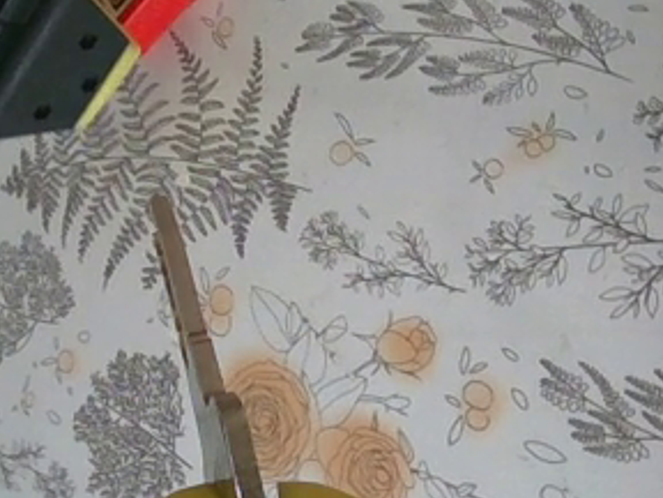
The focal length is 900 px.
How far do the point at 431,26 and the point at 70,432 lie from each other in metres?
0.203

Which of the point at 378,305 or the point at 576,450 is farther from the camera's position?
the point at 378,305

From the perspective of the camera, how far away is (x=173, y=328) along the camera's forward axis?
1.058ft

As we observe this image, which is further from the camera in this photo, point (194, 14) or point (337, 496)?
point (194, 14)

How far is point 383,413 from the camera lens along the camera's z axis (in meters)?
0.274

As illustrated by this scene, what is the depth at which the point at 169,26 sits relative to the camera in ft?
1.120

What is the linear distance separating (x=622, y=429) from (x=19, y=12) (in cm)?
19.9

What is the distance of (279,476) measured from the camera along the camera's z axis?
0.291 metres

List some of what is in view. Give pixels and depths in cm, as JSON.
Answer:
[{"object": "metal key", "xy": [215, 379], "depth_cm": 9.0}]

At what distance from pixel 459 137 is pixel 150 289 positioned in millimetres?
130

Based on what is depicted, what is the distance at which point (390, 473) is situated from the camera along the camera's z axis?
27.1cm

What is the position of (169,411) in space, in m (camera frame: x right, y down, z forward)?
(-0.058, 0.057, 0.318)

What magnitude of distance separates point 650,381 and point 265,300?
0.401 feet

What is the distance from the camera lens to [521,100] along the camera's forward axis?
10.31 inches

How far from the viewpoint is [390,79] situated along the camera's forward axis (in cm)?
28.6

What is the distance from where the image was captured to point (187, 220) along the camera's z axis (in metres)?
0.325

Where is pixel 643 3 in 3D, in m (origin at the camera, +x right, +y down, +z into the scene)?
(0.083, -0.066, 0.246)

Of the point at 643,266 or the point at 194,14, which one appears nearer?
the point at 643,266
